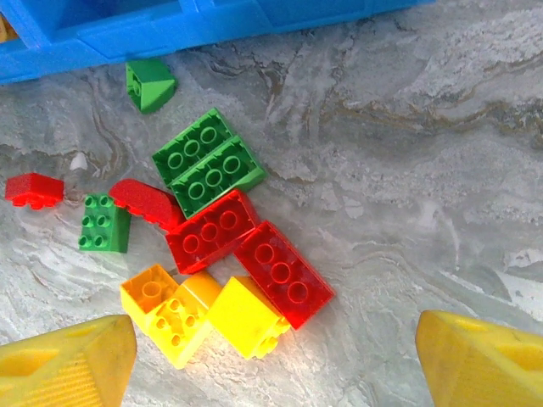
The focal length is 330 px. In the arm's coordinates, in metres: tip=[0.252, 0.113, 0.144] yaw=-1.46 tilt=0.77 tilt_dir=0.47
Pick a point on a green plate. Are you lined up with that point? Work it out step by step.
Green plate: pixel (208, 163)
Going straight down, the gripper lands at: (341, 308)
Offset right in the picture ≈ -0.086 m
Offset up in the picture ≈ 0.103 m
Picture right, in the arm's axes = (cos(yaw), sin(yaw)) = (cos(-1.46), sin(-1.46)) = (0.111, -0.994)
Picture up, in the arm's axes = (-sin(yaw), cos(yaw)) = (0.994, 0.111)
Move = offset right · picture right + offset up · picture up = -0.086 · (0.111, -0.994) + 0.103 · (0.994, 0.111) = (0.093, 0.097) m
Goal = tip + move = (0.252, 0.113) + (0.093, 0.097) = (0.345, 0.210) m
Length of the move = √(0.093² + 0.097²) = 0.134 m
Lined up (within 0.02 m)? 0.134 ≥ 0.02, so no
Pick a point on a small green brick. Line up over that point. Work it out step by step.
Small green brick: pixel (103, 222)
Going straight down, the gripper lands at: (341, 308)
Offset right in the picture ≈ -0.175 m
Offset up in the picture ≈ 0.066 m
Picture right, in the arm's axes = (cos(yaw), sin(yaw)) = (cos(-1.46), sin(-1.46)) = (0.111, -0.994)
Picture up, in the arm's axes = (-sin(yaw), cos(yaw)) = (0.994, 0.111)
Move = offset right · picture right + offset up · picture up = -0.175 · (0.111, -0.994) + 0.066 · (0.994, 0.111) = (0.046, 0.181) m
Goal = tip + move = (0.252, 0.113) + (0.046, 0.181) = (0.298, 0.294) m
Length of the move = √(0.046² + 0.181²) = 0.187 m
Lined up already (within 0.02 m)? 0.187 ≥ 0.02, so no
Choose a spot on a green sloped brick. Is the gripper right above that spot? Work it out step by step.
Green sloped brick: pixel (149, 83)
Going straight down, the gripper lands at: (341, 308)
Offset right in the picture ≈ -0.136 m
Offset up in the picture ≈ 0.176 m
Picture right, in the arm's axes = (cos(yaw), sin(yaw)) = (cos(-1.46), sin(-1.46)) = (0.111, -0.994)
Picture up, in the arm's axes = (-sin(yaw), cos(yaw)) = (0.994, 0.111)
Move = offset right · picture right + offset up · picture up = -0.136 · (0.111, -0.994) + 0.176 · (0.994, 0.111) = (0.160, 0.155) m
Goal = tip + move = (0.252, 0.113) + (0.160, 0.155) = (0.412, 0.268) m
Length of the move = √(0.160² + 0.155²) = 0.223 m
Lined up (within 0.02 m)? 0.223 ≥ 0.02, so no
